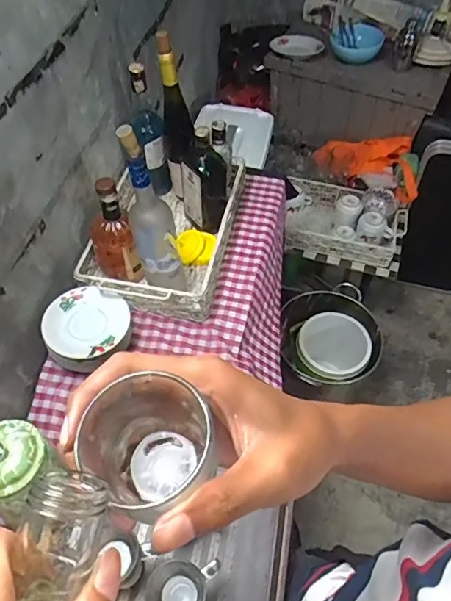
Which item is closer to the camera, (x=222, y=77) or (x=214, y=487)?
(x=214, y=487)

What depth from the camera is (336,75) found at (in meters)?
1.61

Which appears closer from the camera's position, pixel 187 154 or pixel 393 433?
pixel 393 433

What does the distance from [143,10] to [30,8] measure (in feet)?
1.42

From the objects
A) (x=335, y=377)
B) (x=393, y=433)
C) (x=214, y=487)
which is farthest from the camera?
(x=335, y=377)

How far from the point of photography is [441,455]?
1.101 ft

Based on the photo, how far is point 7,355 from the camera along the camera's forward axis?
0.77 meters

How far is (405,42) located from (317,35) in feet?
1.01

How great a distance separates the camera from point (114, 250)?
894 mm

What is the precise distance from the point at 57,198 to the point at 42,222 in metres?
0.05

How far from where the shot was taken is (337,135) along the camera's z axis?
185.2cm

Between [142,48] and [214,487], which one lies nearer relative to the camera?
[214,487]

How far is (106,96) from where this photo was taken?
3.145 feet

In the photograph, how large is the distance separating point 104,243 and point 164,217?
0.536 feet

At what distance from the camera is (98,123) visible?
0.94 meters

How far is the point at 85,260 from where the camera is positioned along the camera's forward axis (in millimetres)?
917

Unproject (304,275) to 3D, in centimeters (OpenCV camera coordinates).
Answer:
(30.2, -9.7, 179.6)

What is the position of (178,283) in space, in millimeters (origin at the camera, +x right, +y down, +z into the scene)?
(-91, -33, 904)

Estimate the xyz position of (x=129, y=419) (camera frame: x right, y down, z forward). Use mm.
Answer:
(-47, 58, 229)

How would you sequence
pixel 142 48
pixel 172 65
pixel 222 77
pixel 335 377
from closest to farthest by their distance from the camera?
pixel 172 65 → pixel 142 48 → pixel 335 377 → pixel 222 77

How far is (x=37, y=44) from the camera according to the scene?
0.69 m

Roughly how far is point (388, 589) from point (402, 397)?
4.826 ft

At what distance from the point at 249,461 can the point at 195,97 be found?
1694mm
